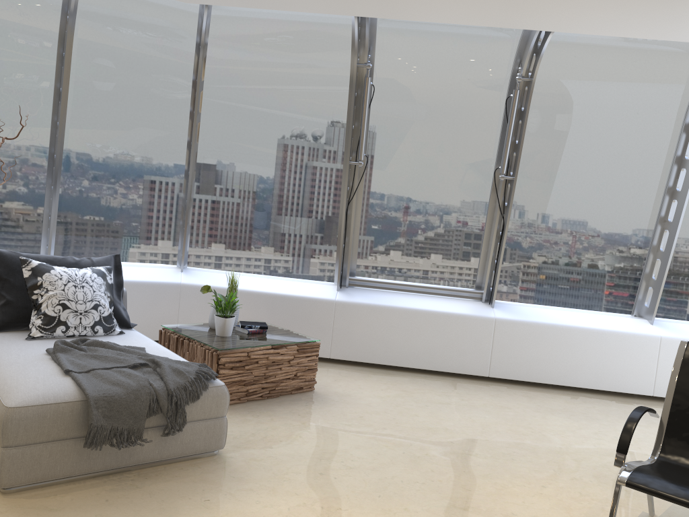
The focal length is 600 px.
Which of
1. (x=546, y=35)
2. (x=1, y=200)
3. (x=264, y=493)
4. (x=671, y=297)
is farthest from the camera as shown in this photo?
(x=671, y=297)

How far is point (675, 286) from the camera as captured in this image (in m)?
5.96

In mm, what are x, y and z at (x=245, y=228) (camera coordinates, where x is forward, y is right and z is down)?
(6204, -1032, -311)

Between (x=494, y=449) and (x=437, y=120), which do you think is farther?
(x=437, y=120)

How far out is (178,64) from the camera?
5606 mm

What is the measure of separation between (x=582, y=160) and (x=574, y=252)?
0.92 m

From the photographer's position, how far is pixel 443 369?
576 cm

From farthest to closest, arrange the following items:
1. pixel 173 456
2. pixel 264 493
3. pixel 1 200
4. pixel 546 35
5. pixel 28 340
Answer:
pixel 1 200 > pixel 546 35 > pixel 28 340 > pixel 173 456 > pixel 264 493

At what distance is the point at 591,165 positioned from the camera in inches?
222

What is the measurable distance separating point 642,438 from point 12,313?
15.1 feet

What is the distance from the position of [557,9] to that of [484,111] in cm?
174

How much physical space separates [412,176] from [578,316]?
6.96 feet

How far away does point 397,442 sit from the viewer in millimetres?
3909

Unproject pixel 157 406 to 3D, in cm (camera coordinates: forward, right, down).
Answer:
(310, -97, 77)

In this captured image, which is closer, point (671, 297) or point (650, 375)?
point (650, 375)

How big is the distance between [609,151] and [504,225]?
3.93ft

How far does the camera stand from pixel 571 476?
3.64 meters

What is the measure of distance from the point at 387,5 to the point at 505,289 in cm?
322

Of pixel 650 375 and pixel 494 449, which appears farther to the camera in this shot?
pixel 650 375

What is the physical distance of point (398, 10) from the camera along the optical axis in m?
4.16

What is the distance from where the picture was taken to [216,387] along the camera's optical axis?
3375mm

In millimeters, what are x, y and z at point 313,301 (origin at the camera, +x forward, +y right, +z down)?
(5810, -298, 416)

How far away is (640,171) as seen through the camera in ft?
18.4
